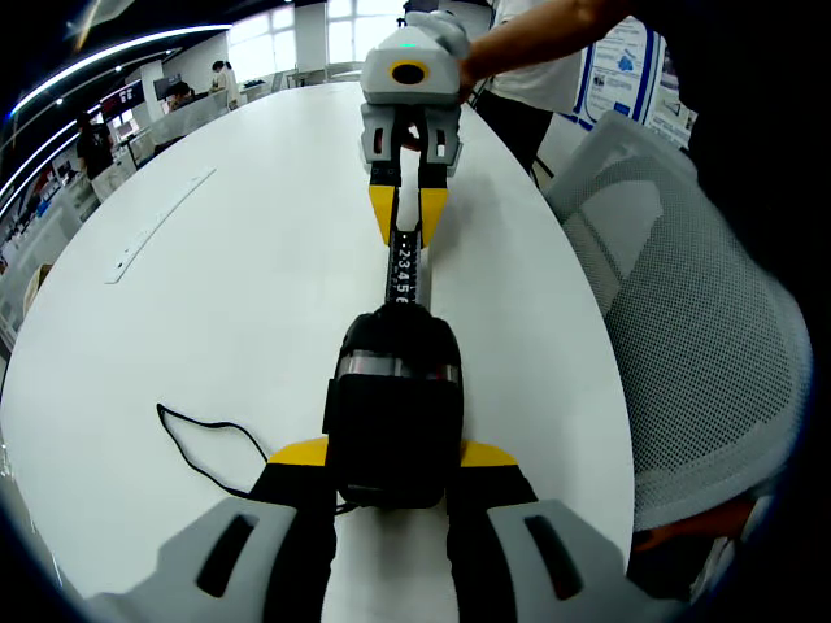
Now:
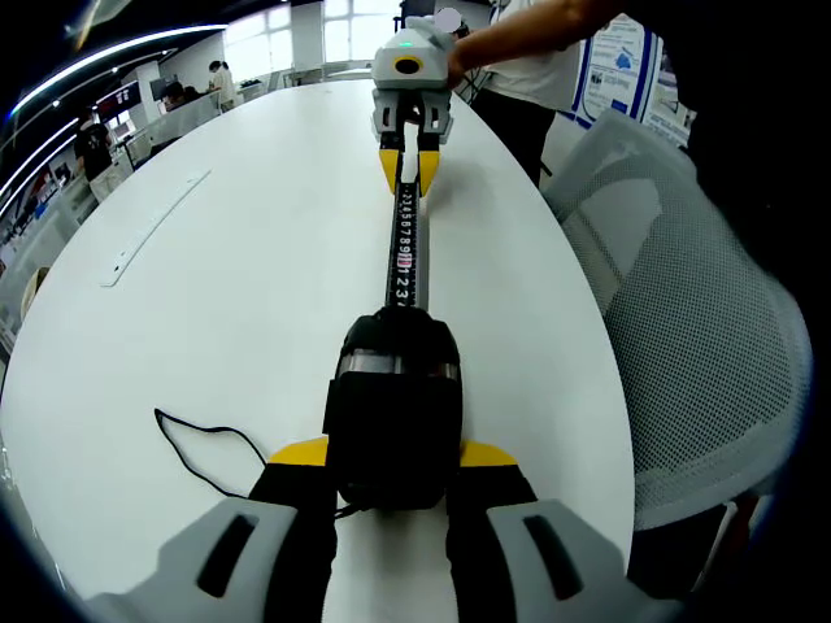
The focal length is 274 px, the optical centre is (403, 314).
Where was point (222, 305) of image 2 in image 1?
[225, 304]
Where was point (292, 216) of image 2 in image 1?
[295, 216]
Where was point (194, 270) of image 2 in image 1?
[196, 269]
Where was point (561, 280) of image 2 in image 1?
[562, 281]
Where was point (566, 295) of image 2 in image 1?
[567, 296]
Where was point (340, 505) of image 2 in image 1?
[340, 502]
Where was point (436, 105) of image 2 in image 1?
moved
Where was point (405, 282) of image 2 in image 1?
[407, 282]
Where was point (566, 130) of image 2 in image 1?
[567, 131]
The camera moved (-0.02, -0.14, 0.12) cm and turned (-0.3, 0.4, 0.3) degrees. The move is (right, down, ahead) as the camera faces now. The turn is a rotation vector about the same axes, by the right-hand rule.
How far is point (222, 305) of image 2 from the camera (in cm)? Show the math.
In image 1: (225, 304)
Lens distortion: too large to triangulate
Depth by eye ≈ 19.5 cm
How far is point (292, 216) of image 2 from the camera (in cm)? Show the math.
In image 1: (295, 216)
Lens distortion: too large to triangulate
Depth by eye ≈ 27.0 cm
